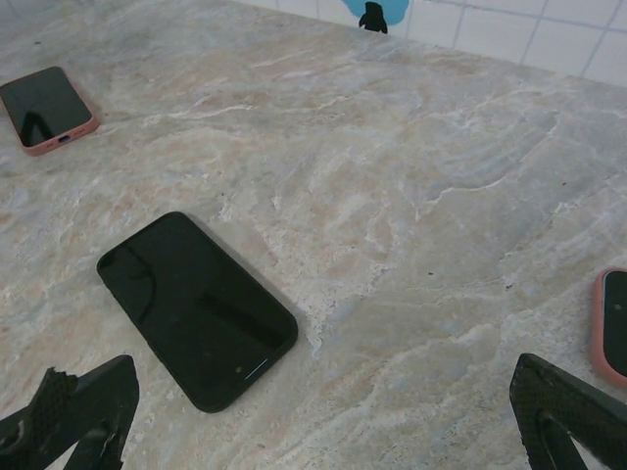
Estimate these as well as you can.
### side-to-side offset of the salmon phone case at (81, 129) from fingertips
Give it in centimetres. Answer in JSON. Positive means right.
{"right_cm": -24.3}

### How far must the jaws travel forward to reach the level of the salmon phone case at (81, 129)? Give it in centimetres. Answer in JSON.
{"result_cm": 31.7}

